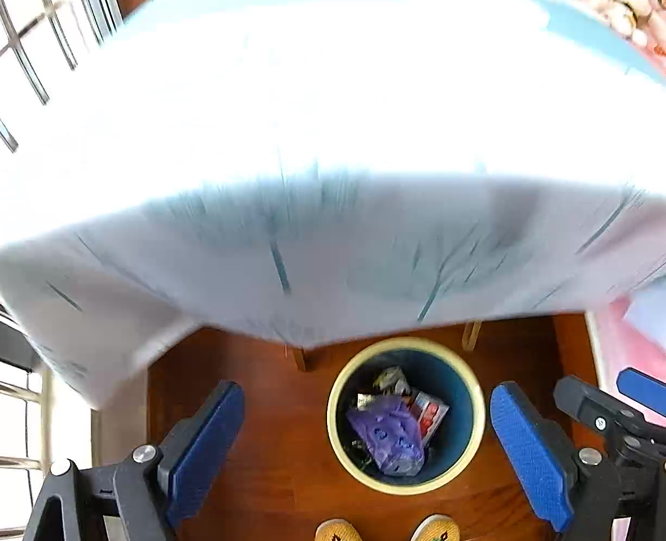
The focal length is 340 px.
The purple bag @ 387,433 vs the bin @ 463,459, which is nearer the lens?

the bin

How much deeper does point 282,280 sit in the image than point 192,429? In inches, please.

approx. 3.2 in

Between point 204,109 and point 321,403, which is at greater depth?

point 321,403

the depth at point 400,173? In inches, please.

approx. 4.2 in

